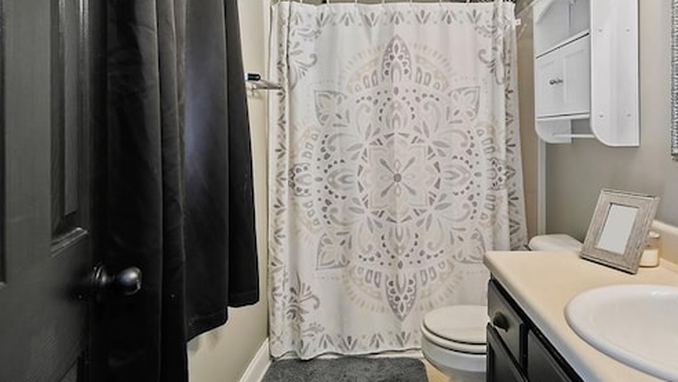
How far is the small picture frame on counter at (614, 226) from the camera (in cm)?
124.9
